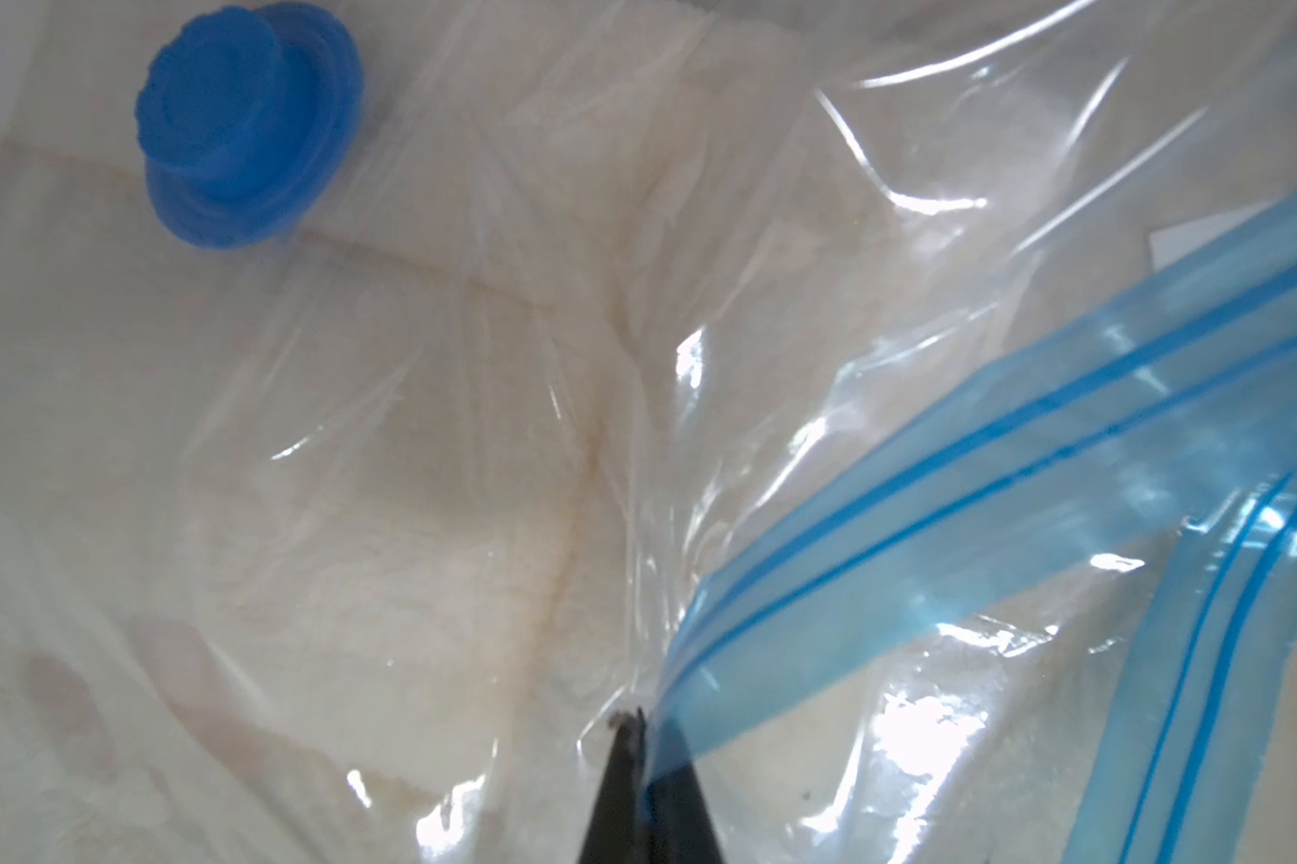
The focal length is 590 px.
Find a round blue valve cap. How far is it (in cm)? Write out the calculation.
Location: (250, 100)
Endpoints: (137, 136), (359, 113)
Size in pixels = √((359 − 137)² + (136 − 113)²) = 223 px
Actual size ≈ 5.3 cm
Distance from the camera = focal length × actual size ÷ size in pixels = 590 × 5.3 ÷ 223 = 14.0 cm
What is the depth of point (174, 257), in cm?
14.9
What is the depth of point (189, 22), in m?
0.145
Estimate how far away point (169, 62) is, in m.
0.143
